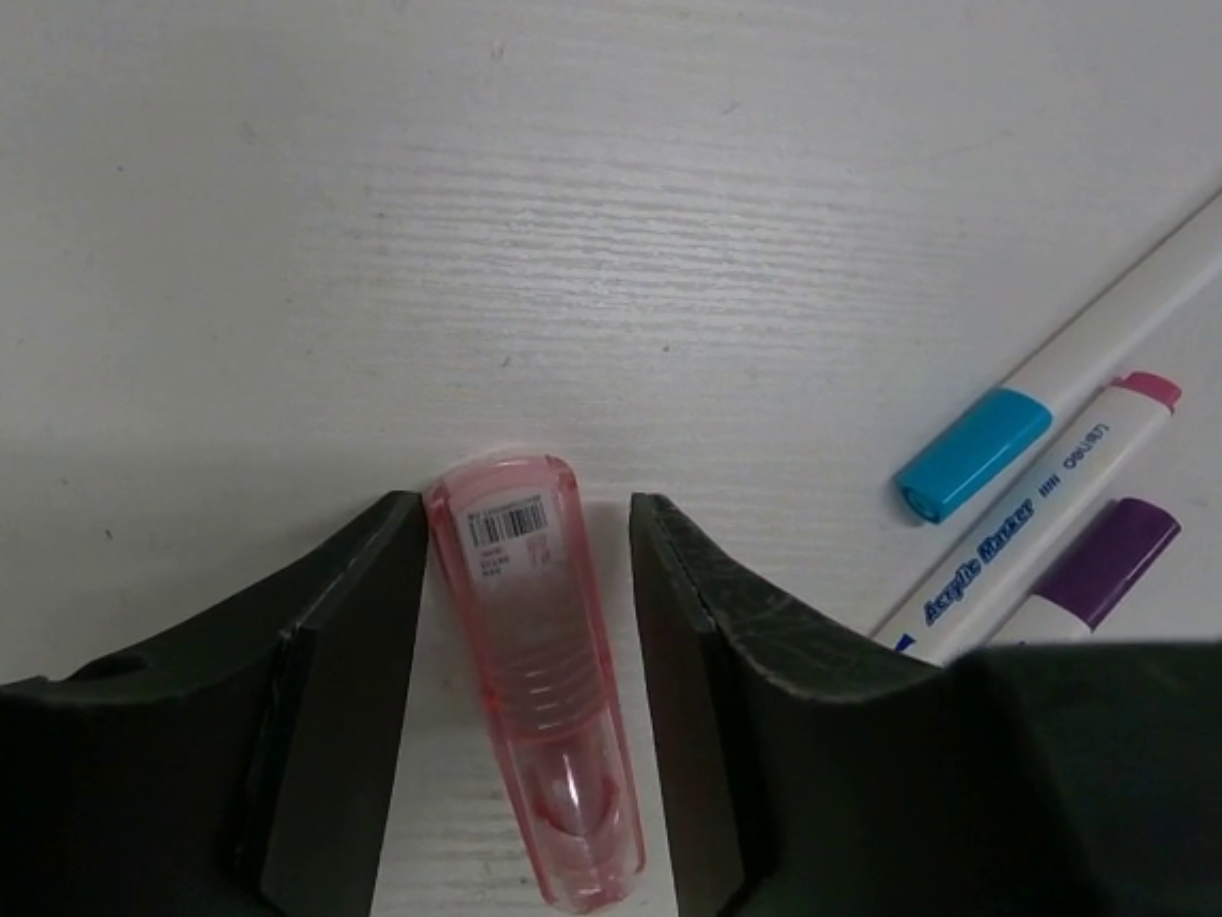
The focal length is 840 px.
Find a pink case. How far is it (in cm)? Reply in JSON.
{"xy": [510, 534], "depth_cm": 14.3}
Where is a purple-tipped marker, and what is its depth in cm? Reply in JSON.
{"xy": [1120, 544], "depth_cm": 17.1}
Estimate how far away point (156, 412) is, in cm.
14.5
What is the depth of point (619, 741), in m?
0.155
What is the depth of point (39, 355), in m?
0.141
